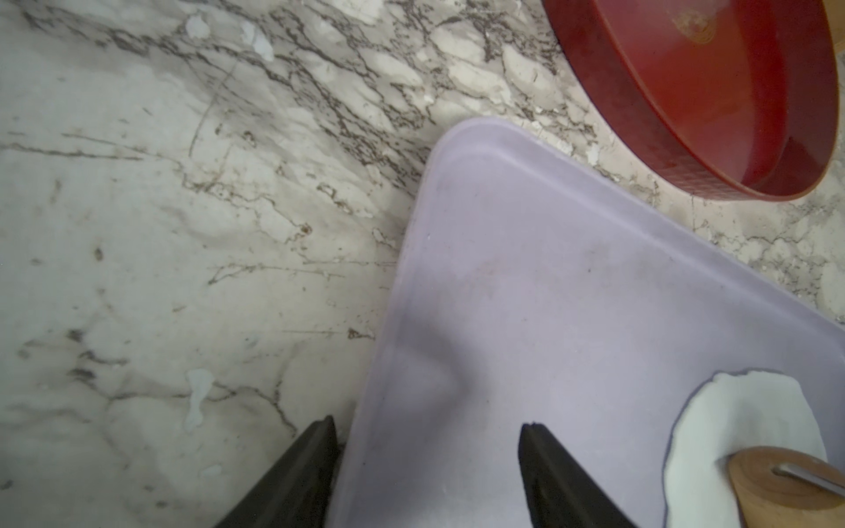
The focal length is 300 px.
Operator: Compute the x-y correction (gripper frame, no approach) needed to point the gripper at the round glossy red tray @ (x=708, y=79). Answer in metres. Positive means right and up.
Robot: +0.200, +0.106
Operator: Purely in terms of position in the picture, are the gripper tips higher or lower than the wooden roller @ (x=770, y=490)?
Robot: higher
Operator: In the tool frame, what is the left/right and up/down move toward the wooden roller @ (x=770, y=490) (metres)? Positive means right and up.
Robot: +0.151, -0.052
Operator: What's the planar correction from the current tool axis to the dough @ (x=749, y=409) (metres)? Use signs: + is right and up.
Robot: +0.189, -0.059
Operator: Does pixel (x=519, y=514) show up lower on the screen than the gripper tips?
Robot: yes
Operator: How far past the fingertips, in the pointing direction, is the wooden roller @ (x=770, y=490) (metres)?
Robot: 0.012
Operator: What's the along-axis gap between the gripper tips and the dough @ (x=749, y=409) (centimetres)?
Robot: 5.7
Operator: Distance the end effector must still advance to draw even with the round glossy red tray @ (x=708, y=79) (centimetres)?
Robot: 18.1
